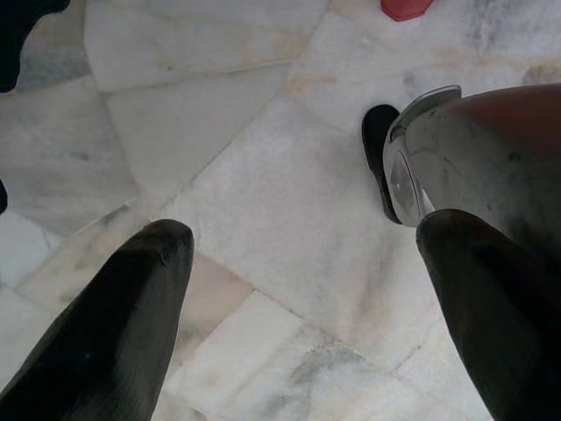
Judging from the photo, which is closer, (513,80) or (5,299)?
(513,80)

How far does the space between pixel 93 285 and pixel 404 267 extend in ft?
1.98

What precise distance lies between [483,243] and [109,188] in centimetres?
68.2

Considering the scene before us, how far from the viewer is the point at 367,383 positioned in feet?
2.17

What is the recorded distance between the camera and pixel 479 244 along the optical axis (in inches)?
2.95

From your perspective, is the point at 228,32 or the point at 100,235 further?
the point at 100,235

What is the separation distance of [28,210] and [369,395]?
0.73 m

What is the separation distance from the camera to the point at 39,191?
66.6cm

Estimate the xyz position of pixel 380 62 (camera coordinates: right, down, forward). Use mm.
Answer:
(153, -232, 563)

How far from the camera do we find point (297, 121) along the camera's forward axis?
593 millimetres

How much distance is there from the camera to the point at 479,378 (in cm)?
7.5

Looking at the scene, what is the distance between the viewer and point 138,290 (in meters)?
0.07

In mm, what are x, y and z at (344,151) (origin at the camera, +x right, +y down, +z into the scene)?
(99, -97, 593)

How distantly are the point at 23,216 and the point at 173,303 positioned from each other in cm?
75.9

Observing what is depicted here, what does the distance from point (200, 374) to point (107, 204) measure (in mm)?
372

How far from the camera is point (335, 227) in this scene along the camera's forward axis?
61.6 cm

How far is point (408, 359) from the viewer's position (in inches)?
25.28

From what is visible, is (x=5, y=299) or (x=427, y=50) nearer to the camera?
(x=427, y=50)

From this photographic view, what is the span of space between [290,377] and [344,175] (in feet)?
1.29

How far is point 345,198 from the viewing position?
606 millimetres

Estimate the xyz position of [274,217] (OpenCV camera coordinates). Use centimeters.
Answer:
(-1.6, 1.3, 62.5)
